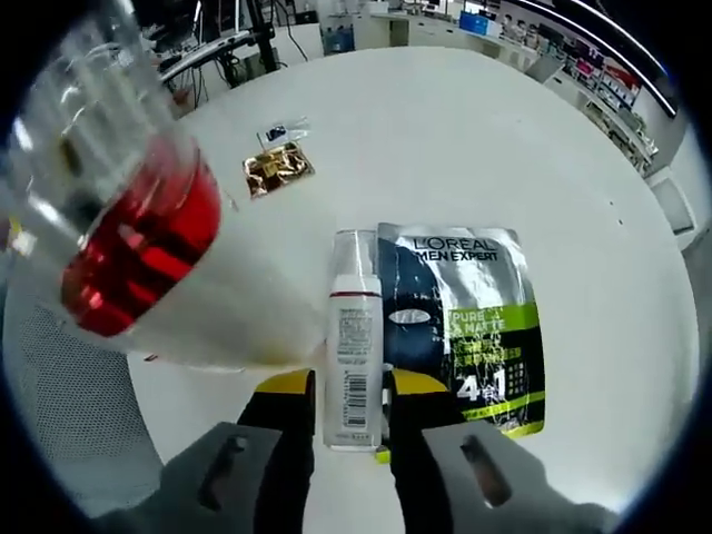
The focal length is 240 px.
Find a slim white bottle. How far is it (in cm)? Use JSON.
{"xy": [355, 344], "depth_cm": 10.9}
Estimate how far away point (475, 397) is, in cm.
11.0
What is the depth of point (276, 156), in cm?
21.8
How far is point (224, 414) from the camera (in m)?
0.116
